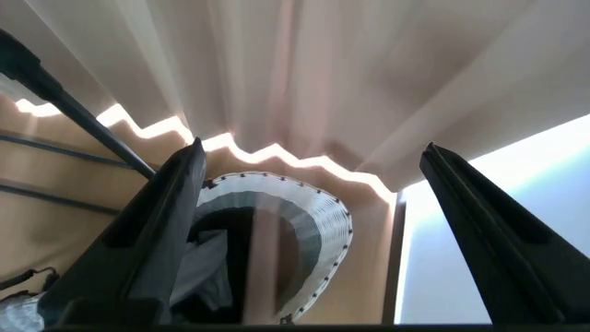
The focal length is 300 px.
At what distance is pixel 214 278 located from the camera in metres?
0.870

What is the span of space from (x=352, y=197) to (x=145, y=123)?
794 millimetres

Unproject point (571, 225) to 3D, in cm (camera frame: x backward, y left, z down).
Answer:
(-51.2, -48.5, 10.4)

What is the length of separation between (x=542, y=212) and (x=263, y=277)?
2.333 ft

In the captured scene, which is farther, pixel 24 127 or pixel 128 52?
pixel 24 127

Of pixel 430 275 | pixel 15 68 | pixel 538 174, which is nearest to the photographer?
pixel 15 68

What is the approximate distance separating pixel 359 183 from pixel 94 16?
914 mm

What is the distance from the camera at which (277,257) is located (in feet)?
3.023

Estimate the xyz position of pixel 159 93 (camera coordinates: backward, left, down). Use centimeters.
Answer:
(-94.6, 42.6, -23.1)

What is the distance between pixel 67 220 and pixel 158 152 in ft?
1.159

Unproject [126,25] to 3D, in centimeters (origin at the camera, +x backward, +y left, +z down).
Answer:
(-62.1, 35.1, -29.7)

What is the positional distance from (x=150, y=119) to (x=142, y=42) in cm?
43.1

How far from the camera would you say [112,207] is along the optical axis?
3.218ft

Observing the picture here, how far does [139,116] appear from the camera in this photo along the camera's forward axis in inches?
41.08

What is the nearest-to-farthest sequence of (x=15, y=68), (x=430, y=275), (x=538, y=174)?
(x=15, y=68), (x=538, y=174), (x=430, y=275)

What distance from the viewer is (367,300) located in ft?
3.367

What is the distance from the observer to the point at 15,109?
39.52 inches

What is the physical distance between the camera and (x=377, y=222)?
3.639ft

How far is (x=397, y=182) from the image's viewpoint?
3.488 ft

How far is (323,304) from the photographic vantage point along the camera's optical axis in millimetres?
1008

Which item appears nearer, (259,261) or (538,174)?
(538,174)

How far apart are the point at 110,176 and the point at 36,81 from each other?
0.806m

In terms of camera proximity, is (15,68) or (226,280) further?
(226,280)
